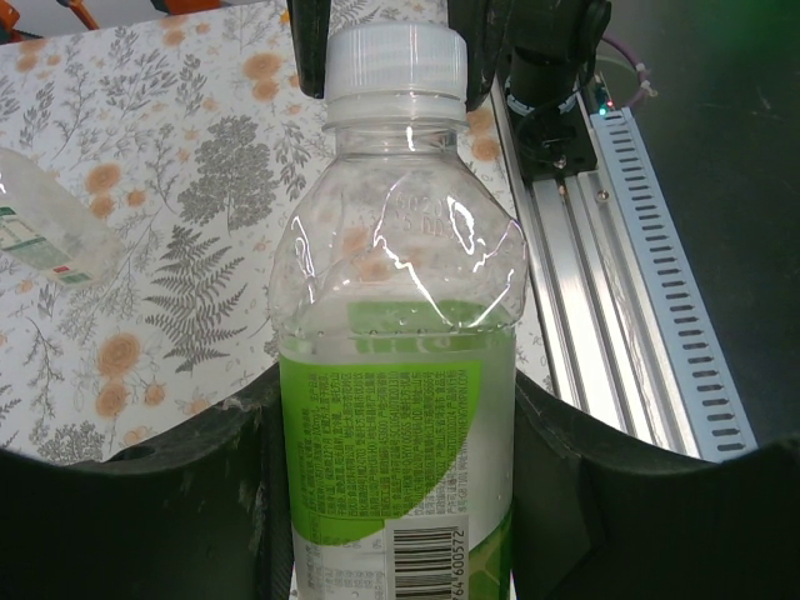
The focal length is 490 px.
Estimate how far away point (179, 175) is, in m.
0.518
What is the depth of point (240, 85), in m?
0.565
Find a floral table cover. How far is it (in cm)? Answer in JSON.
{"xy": [176, 124], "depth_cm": 55.1}
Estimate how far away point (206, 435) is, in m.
0.086
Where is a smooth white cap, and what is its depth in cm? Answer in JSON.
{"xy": [390, 69], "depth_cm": 9.6}
